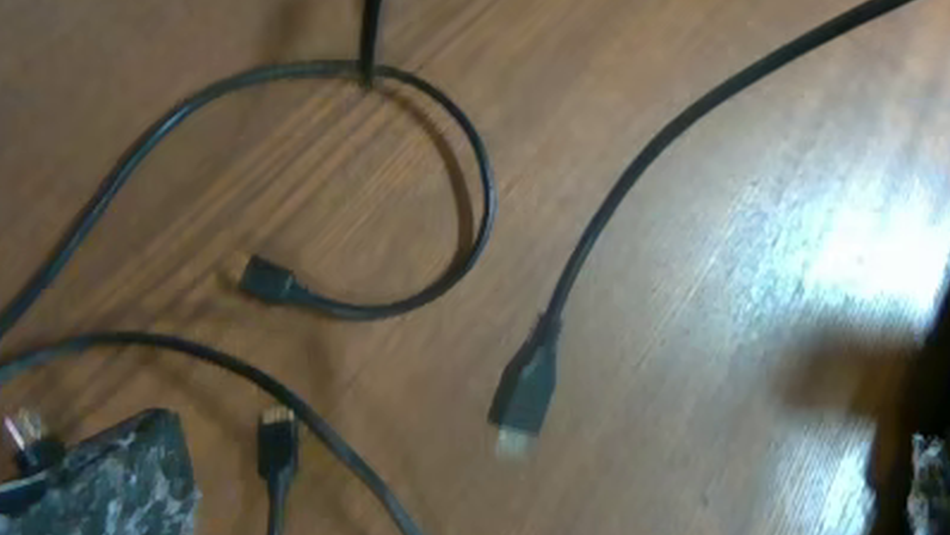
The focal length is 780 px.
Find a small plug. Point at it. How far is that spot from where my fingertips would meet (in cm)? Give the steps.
Where the fingertips would meet: at (569, 460), depth ~ 9.5 cm
Small plug: at (275, 426), depth ~ 31.9 cm
Forward = object depth - fingertip depth = 31.9 - 9.5 = 22.4 cm
Right of the fingertips ~ -12.3 cm
Down from the fingertips ~ 6.6 cm
Distance = sqrt(forward**2 + right**2 + down**2) = sqrt(22.4**2 + (-12.3)**2 + 6.6**2) = 26.4 cm
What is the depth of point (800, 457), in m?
0.385
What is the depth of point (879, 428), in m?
0.403
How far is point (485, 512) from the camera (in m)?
0.334
